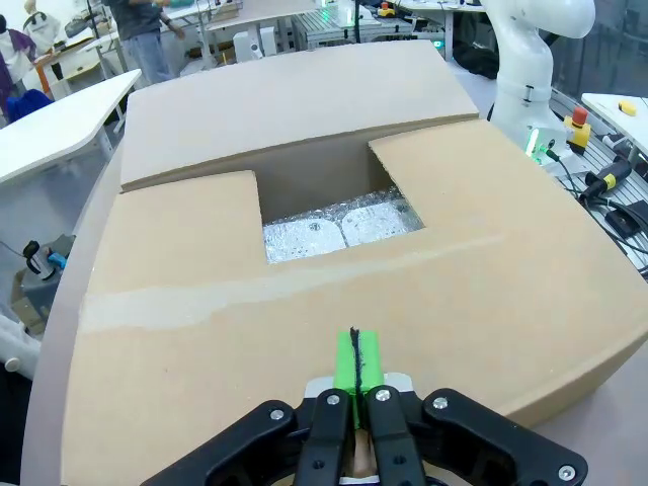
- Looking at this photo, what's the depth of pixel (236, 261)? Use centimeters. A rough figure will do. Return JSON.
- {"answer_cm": 21}
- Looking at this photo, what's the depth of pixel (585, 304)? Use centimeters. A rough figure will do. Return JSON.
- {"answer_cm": 16}
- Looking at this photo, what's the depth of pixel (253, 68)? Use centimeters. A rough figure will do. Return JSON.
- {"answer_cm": 34}
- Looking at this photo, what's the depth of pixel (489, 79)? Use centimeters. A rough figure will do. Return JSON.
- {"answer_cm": 176}
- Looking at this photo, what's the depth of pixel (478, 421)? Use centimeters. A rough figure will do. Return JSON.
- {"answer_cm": 8}
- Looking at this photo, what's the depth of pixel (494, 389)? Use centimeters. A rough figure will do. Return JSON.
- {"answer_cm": 14}
